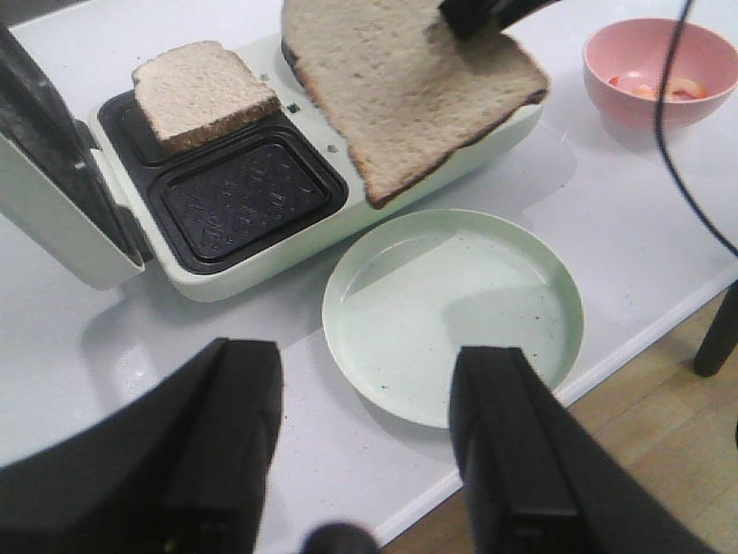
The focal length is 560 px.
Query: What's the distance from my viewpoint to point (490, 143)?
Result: Approximately 47.0cm
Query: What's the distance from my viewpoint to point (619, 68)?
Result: Approximately 56.8cm
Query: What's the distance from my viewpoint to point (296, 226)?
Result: Approximately 41.3cm
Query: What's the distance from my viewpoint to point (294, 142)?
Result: Approximately 47.8cm
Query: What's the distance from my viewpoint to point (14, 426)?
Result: Approximately 39.8cm
